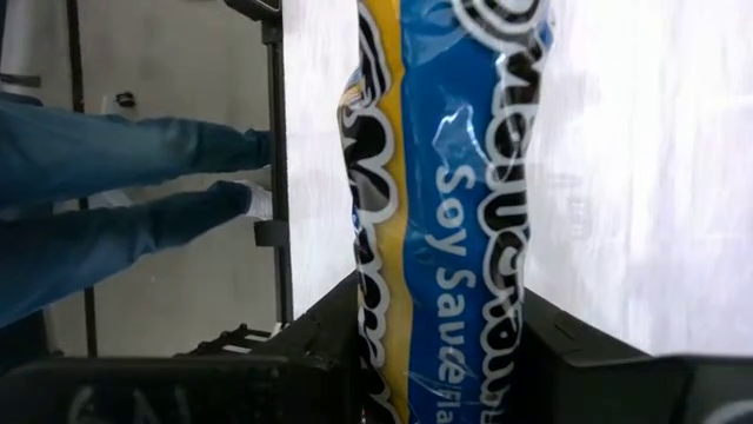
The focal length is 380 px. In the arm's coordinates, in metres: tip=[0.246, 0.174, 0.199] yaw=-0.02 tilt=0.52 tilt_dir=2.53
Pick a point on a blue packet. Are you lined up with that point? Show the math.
Blue packet: pixel (441, 200)
Spot straight below the gripper: (502, 220)
Gap right in the picture: about 0.020 m, after correcting for the viewing angle (in raw pixels, the point is left of the landing spot)
Gap up in the picture: about 0.024 m
Picture right, in the arm's axes = (cos(yaw), sin(yaw)) = (cos(-0.02), sin(-0.02)) = (1.000, -0.020)
Picture up, in the arm's axes = (-sin(yaw), cos(yaw)) = (0.020, 1.000)
Move = gap right * picture right + gap up * picture up = 0.020 * (1.000, -0.020) + 0.024 * (0.020, 1.000) = (0.020, 0.024) m
Goal = tip + move = (0.246, 0.174) + (0.020, 0.024) = (0.266, 0.198) m
Distance to move = sqrt(0.020^2 + 0.024^2) = 0.031 m
Lined up (within 0.02 m)? 0.031 >= 0.02, so no
